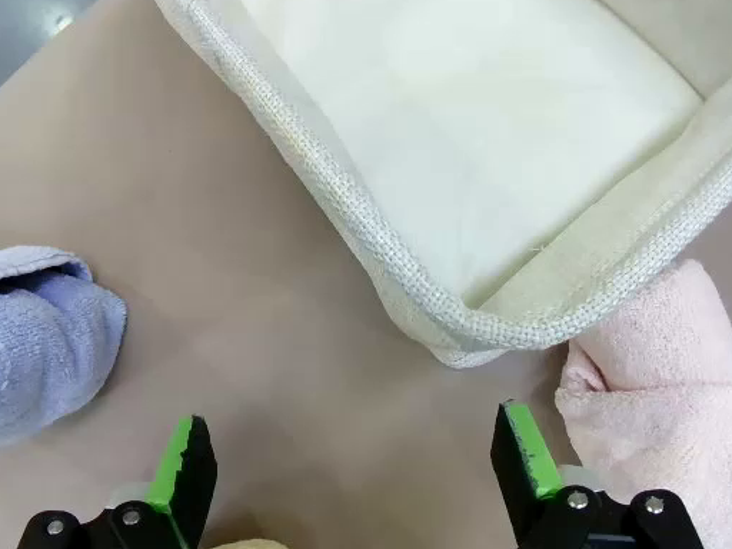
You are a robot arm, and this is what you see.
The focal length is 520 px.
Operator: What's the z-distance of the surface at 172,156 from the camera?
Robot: 26.6 cm
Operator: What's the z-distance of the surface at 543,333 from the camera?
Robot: 10.5 cm
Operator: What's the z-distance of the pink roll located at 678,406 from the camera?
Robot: 15.1 cm
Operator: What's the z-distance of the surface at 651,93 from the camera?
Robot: 24.2 cm
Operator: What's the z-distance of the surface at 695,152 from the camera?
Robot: 13.3 cm
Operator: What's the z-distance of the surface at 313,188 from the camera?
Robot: 12.2 cm
